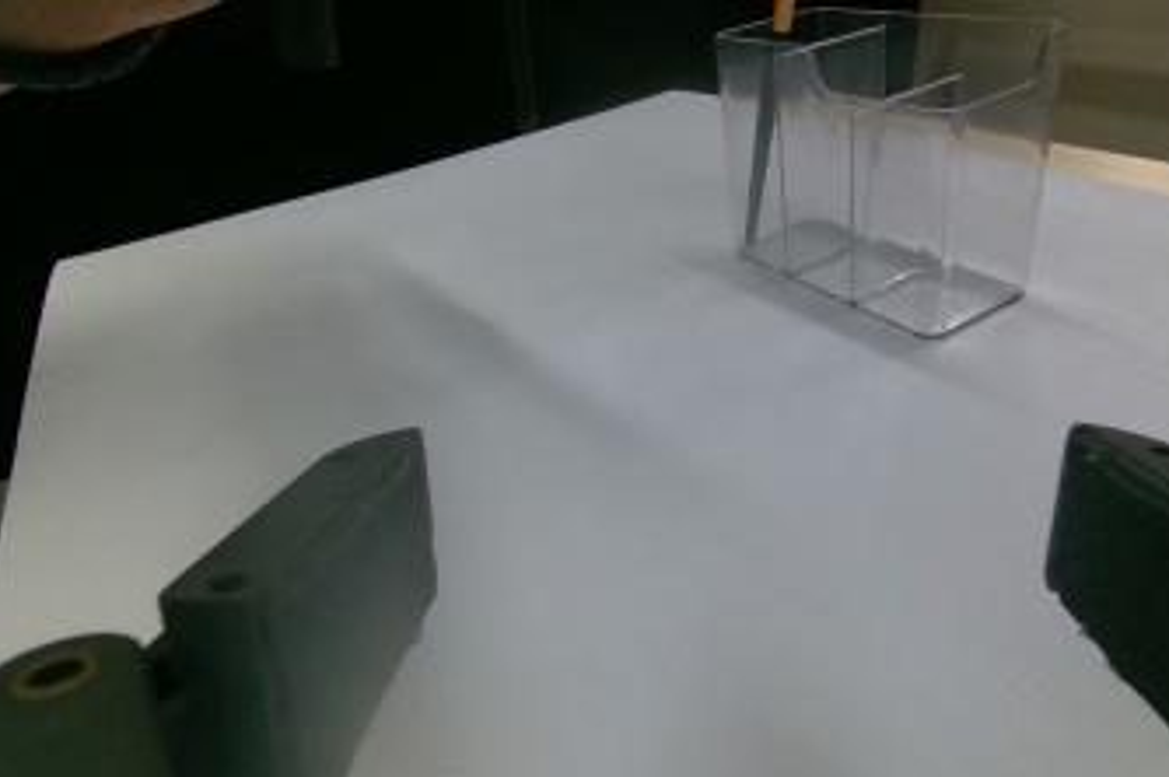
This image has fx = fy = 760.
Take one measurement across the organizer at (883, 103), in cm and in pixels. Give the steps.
True size ~ 12.8 cm
Edges: (729, 164), (1040, 181)
Apparent size = sqrt((1040 - 729)**2 + (181 - 164)**2) = 311 px
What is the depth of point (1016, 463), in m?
0.224
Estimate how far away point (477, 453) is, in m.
0.269
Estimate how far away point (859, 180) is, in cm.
27.8
